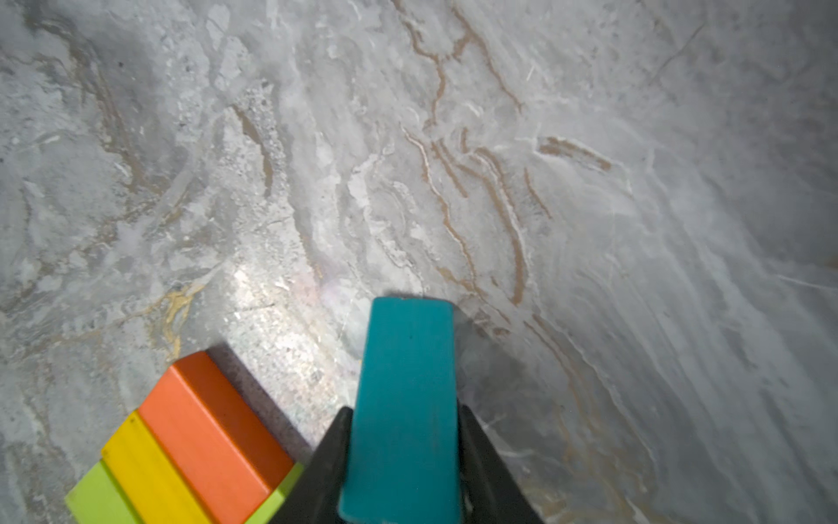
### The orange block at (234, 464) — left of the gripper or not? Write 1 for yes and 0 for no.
1

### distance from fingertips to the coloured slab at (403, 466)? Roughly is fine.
1 inch

